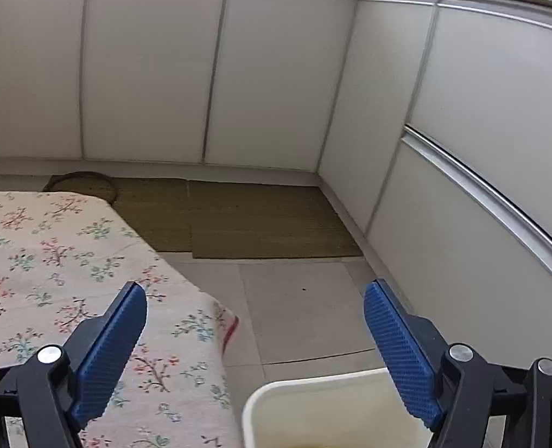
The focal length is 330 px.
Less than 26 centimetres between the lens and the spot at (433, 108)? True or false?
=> False
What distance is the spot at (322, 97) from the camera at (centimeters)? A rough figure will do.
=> The depth of the spot at (322, 97) is 102 centimetres.
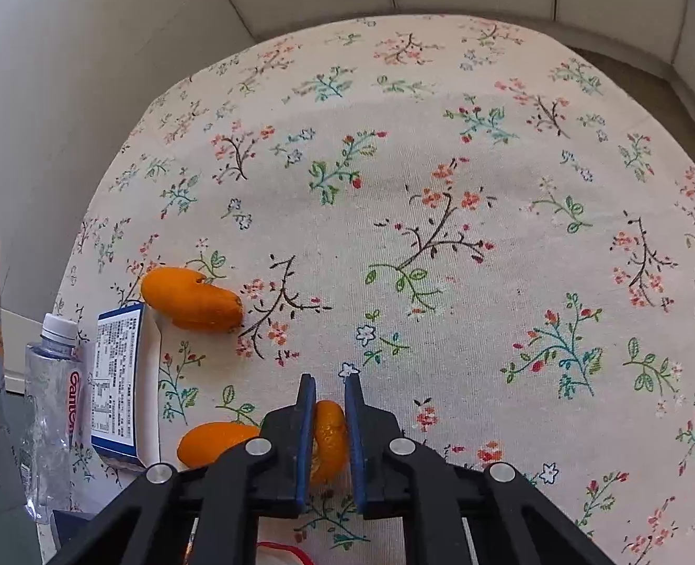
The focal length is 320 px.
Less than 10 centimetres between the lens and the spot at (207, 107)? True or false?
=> False
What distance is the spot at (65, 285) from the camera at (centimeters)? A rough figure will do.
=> The depth of the spot at (65, 285) is 23 centimetres.
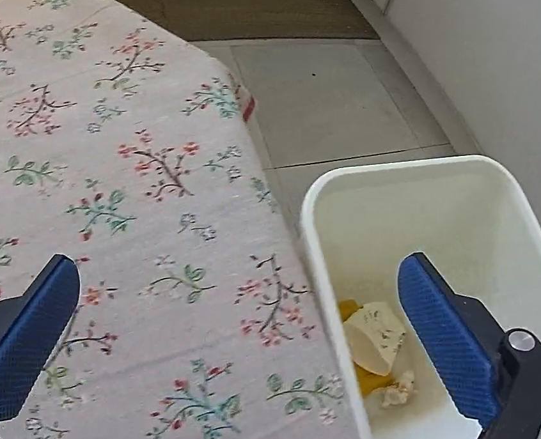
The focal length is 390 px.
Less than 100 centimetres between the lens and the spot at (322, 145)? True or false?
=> True
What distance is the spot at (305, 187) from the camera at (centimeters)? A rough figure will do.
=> The depth of the spot at (305, 187) is 59 centimetres.
